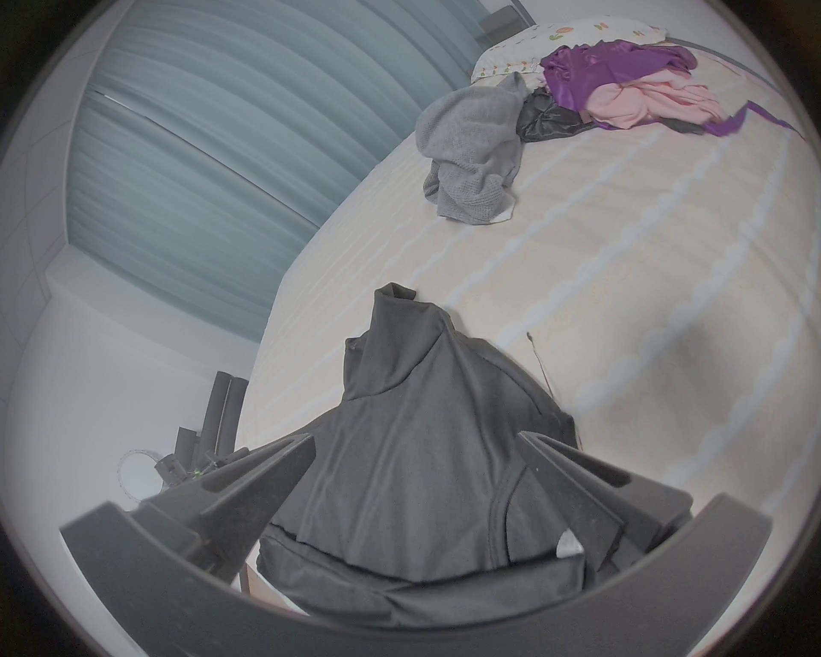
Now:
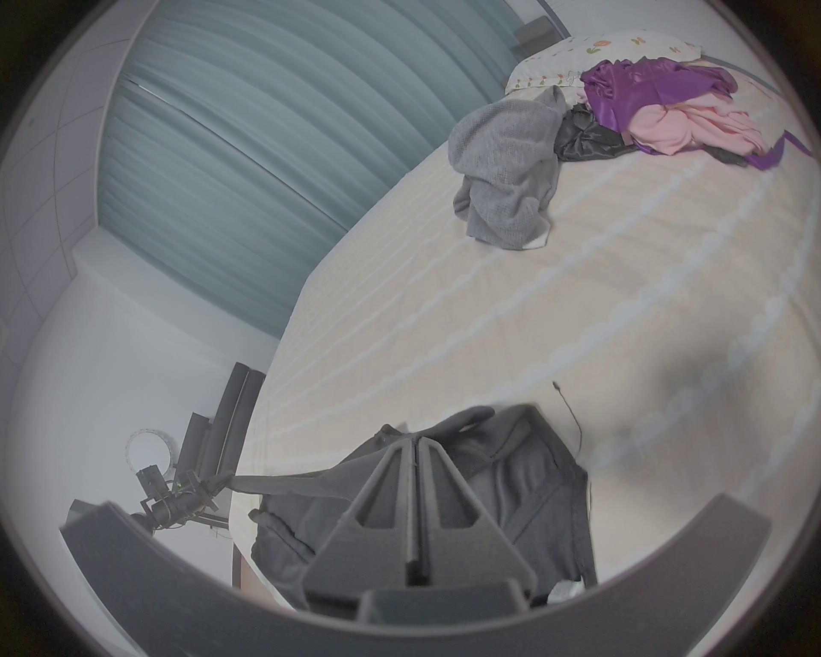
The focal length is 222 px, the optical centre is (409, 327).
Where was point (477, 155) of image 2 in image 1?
[443, 139]
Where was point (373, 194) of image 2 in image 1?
[344, 189]
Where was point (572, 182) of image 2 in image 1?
[534, 159]
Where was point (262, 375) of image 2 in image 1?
[245, 381]
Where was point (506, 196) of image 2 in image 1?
[471, 174]
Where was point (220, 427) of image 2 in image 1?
[209, 438]
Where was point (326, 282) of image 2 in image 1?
[303, 278]
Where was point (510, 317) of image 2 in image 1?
[483, 284]
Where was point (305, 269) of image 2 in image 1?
[281, 269]
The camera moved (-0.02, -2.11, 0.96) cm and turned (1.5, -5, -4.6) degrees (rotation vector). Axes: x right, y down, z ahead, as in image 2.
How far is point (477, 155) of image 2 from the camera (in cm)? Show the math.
In image 1: (443, 139)
Lens distortion: too large to triangulate
Depth: about 22.3 cm
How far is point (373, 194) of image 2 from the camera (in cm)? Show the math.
In image 1: (344, 189)
Lens distortion: too large to triangulate
Depth: about 126.4 cm
